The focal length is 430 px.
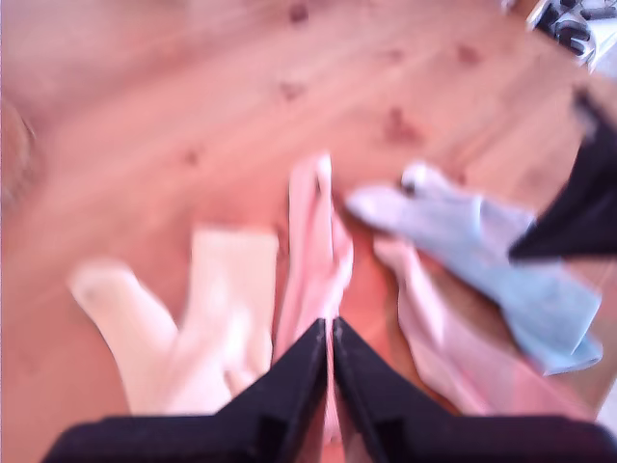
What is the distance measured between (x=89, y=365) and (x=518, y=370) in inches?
12.64

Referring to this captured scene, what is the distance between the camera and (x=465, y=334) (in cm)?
34.2

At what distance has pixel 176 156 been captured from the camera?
1.345 ft

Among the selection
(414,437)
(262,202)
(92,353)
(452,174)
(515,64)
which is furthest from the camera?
(515,64)

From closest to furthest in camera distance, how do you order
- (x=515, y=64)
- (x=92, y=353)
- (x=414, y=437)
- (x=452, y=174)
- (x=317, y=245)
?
(x=414, y=437) → (x=92, y=353) → (x=317, y=245) → (x=452, y=174) → (x=515, y=64)

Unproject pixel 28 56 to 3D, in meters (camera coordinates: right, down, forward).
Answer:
(-0.288, -0.181, 0.439)

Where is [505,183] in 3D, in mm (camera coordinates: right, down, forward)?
(207, -58, 476)

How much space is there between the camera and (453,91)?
54.0cm

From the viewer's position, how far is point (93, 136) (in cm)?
40.4

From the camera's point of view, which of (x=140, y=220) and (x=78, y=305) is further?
(x=140, y=220)

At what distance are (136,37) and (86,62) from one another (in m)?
0.065

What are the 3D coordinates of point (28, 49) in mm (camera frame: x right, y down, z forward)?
(-291, -190, 443)

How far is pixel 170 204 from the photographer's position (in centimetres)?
38.3

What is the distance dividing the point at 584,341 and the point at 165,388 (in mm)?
341

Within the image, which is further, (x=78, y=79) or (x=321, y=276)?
(x=78, y=79)

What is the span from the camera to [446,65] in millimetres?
565

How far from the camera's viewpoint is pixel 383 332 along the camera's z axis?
359mm

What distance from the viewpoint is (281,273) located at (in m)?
0.368

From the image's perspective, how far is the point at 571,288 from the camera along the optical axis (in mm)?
390

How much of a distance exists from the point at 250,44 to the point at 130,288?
0.343 m

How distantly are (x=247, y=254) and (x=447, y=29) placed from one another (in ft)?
1.512

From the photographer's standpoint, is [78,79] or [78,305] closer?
[78,305]

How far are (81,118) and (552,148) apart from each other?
51.3 cm
